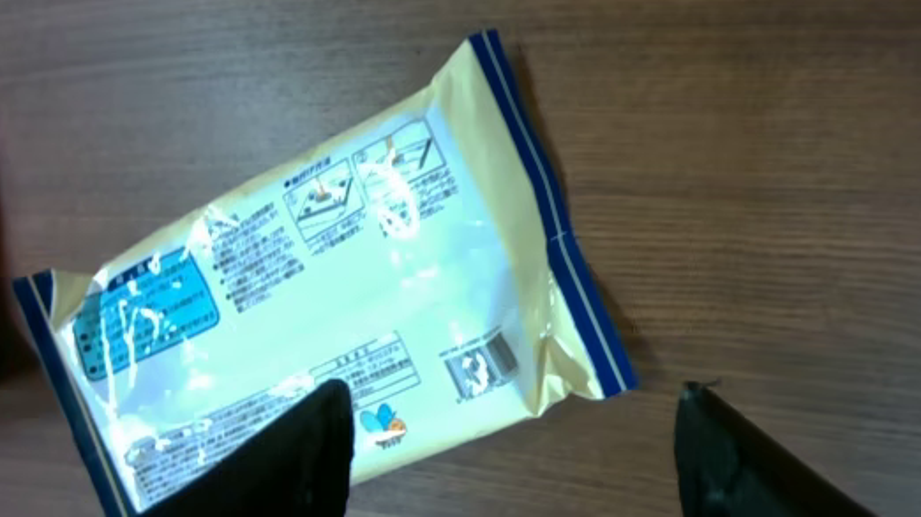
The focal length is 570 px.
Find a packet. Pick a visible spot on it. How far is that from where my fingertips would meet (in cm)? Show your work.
Where the fingertips would meet: pixel (512, 408), depth ≈ 9.5 cm
Packet: pixel (380, 270), depth ≈ 20.2 cm
Ahead = object depth - fingertip depth = 20.2 - 9.5 = 10.7 cm
Right of the fingertips ≈ -4.7 cm
Down from the fingertips ≈ -0.9 cm
Distance = sqrt(ahead^2 + right^2 + down^2) = sqrt(10.7^2 + (-4.7)^2 + (-0.9)^2) = 11.7 cm
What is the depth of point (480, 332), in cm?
19.7
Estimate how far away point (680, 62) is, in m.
0.204
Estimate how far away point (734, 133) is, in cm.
20.1
